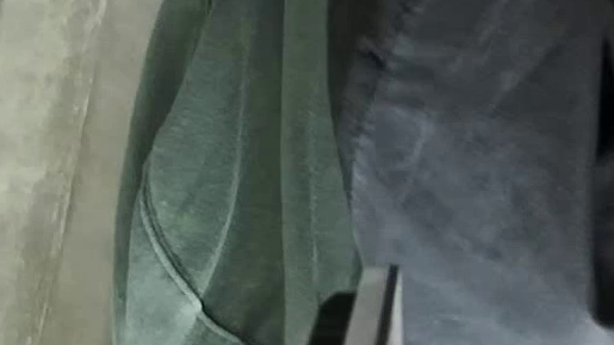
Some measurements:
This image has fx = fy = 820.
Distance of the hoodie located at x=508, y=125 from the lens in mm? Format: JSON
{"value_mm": 165}
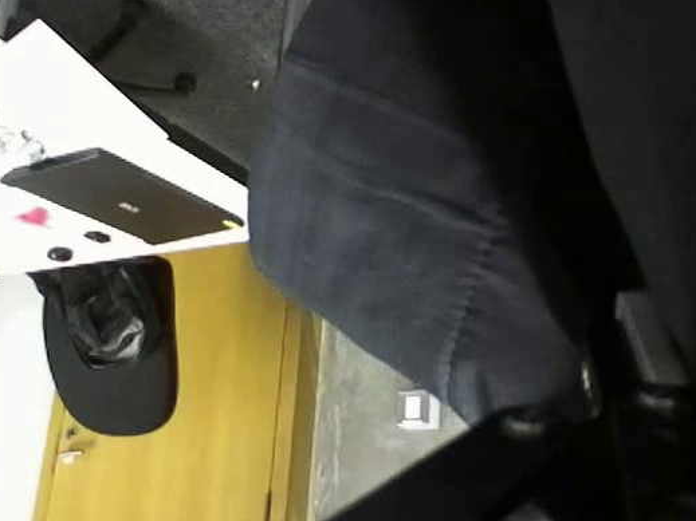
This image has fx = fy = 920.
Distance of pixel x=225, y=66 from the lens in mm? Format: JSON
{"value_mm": 2732}
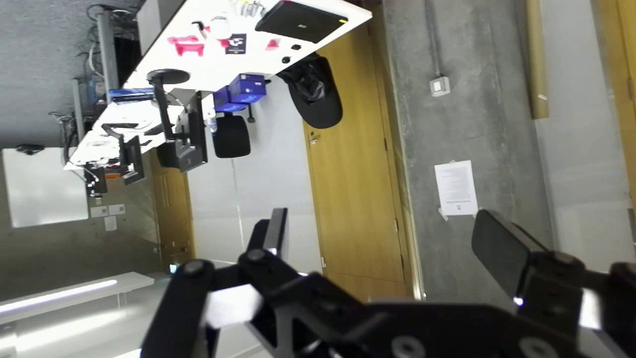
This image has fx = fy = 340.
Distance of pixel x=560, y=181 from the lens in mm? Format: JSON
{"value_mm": 2002}
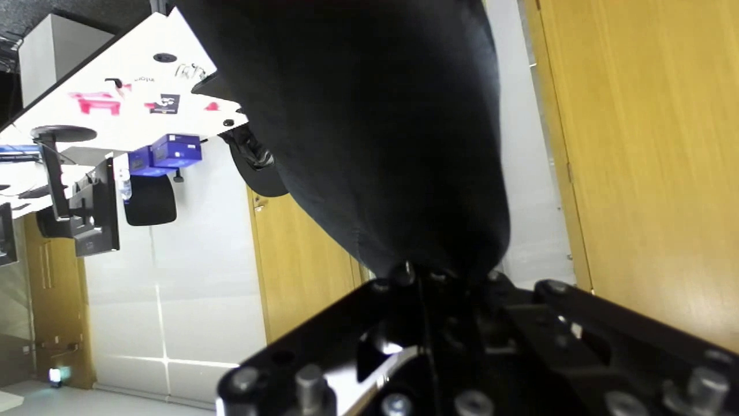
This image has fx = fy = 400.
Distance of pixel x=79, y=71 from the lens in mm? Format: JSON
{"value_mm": 1272}
